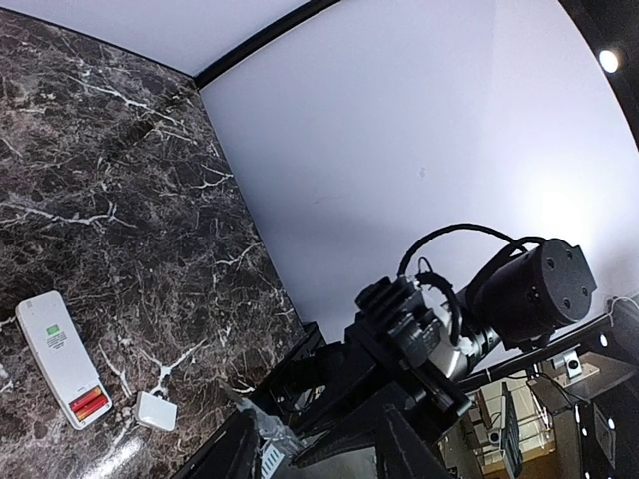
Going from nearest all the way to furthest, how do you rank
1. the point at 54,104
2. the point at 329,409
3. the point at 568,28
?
the point at 329,409 → the point at 54,104 → the point at 568,28

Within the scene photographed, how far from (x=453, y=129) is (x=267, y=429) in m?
0.725

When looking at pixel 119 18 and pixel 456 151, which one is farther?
pixel 456 151

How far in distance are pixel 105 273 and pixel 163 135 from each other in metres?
0.331

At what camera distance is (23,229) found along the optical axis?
283mm

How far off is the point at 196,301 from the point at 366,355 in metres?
0.368

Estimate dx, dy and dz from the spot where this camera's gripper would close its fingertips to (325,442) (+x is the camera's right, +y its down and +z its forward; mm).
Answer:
(6, 64, 85)

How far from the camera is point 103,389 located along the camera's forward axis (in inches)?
11.40

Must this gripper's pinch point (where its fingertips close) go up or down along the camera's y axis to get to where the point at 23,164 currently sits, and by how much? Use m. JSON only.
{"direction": "up", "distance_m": 0.146}

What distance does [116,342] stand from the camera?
0.346 meters

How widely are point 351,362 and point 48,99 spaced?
0.510 meters

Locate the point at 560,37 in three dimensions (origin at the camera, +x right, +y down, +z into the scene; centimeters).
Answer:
(59.5, -48.5, 56.3)

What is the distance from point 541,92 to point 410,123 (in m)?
0.329

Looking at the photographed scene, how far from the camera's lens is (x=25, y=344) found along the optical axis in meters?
0.241

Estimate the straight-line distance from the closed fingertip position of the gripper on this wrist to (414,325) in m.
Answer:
0.063

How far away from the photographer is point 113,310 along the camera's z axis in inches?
14.21

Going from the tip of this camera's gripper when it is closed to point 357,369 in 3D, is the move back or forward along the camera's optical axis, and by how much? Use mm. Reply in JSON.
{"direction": "forward", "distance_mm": 109}

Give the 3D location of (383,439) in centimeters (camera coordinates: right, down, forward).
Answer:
(1.9, 5.1, 7.7)

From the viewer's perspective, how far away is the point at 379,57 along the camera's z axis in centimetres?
72.1

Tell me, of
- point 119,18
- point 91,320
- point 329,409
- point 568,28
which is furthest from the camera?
point 568,28

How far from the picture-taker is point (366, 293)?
15.3 cm

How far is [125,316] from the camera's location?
37.3 centimetres

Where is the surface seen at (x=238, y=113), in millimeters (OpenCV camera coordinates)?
(-194, -339, 855)

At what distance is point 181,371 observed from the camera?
1.366ft

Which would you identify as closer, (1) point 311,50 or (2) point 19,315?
(2) point 19,315

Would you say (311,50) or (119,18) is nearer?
(119,18)

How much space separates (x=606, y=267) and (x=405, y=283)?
2.616ft
